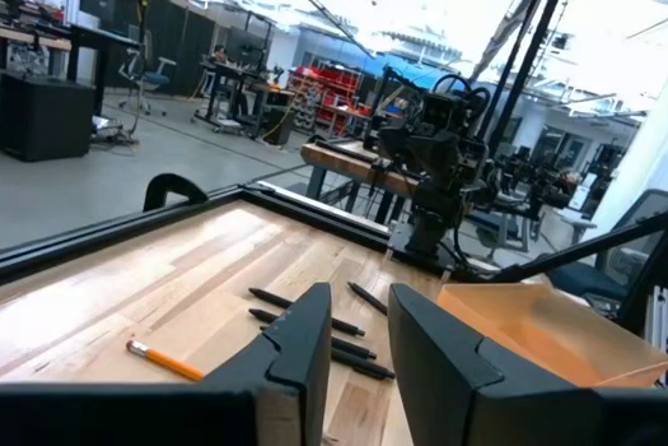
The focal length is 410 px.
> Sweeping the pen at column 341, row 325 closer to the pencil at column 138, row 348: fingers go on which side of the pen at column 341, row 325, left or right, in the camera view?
Right.
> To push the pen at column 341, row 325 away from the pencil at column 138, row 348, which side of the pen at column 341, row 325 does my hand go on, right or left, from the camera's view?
Left.
